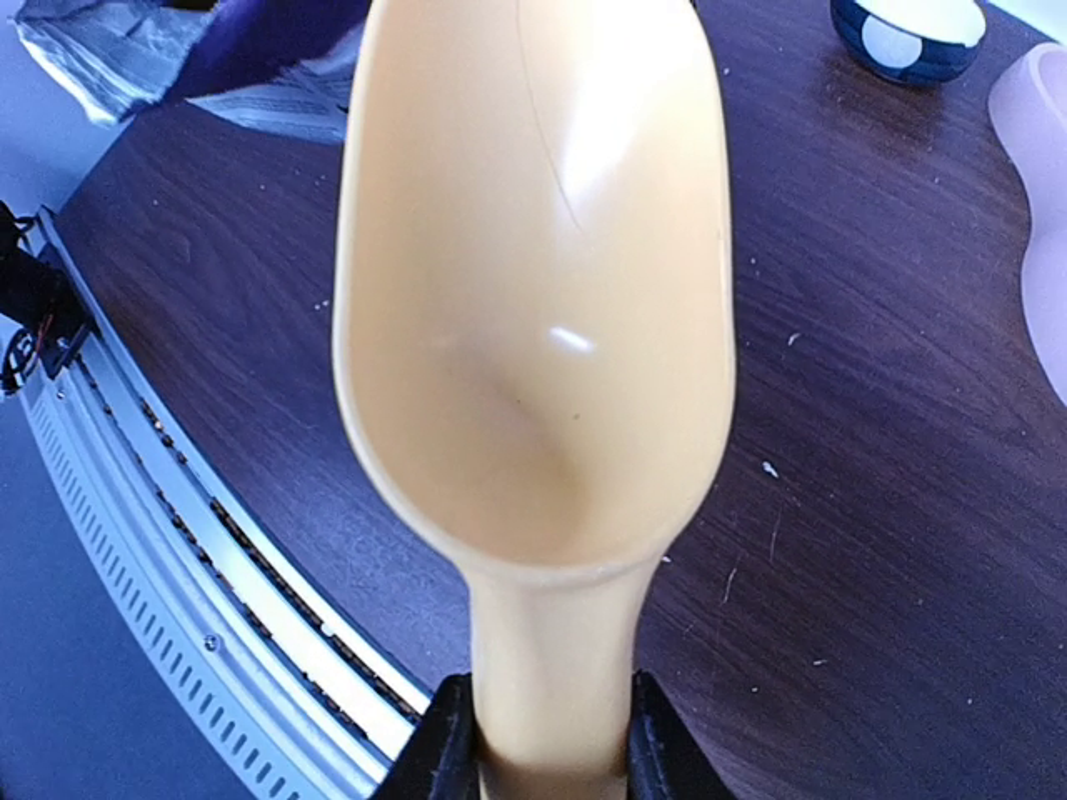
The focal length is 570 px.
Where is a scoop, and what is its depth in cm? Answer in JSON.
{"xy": [536, 324], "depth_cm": 9.4}
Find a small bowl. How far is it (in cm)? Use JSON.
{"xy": [917, 42], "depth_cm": 24.8}
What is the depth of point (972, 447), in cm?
22.9
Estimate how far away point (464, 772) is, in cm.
7.1
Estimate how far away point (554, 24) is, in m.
0.086
